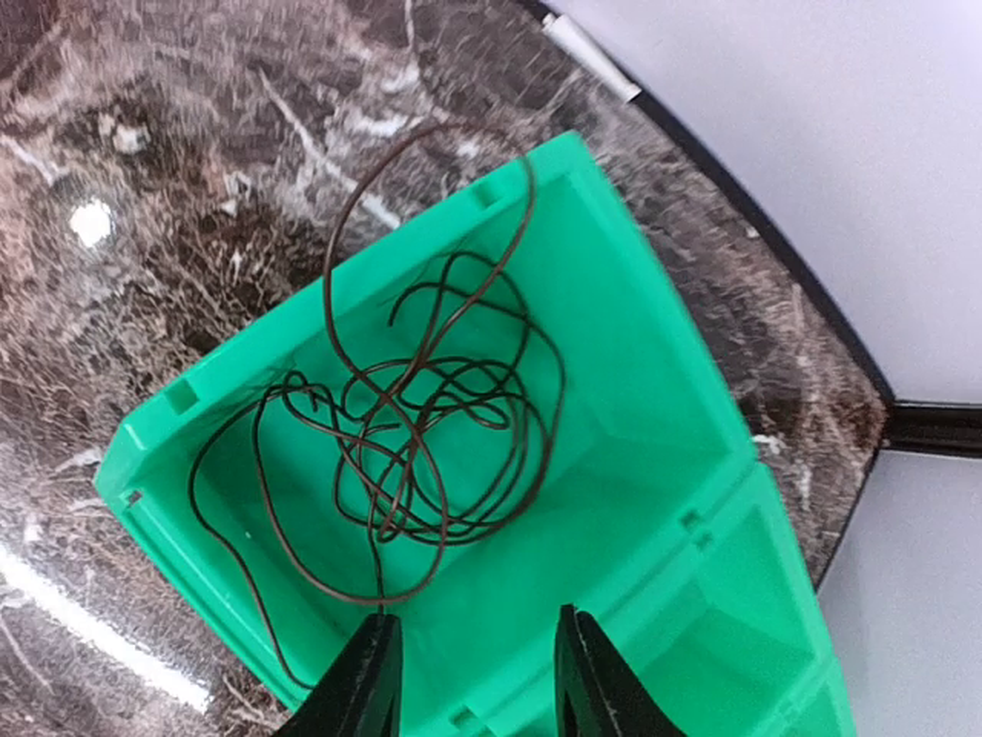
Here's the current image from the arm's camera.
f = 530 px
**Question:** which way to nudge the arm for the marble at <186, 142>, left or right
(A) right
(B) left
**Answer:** B

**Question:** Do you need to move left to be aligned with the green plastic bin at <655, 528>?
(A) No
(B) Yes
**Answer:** A

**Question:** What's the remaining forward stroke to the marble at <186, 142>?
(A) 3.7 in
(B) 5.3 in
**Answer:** B

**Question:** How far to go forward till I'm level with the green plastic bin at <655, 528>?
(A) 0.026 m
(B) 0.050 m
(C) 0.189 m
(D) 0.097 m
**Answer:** B

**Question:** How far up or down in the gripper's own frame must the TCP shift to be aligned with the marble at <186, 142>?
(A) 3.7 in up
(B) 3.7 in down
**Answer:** A

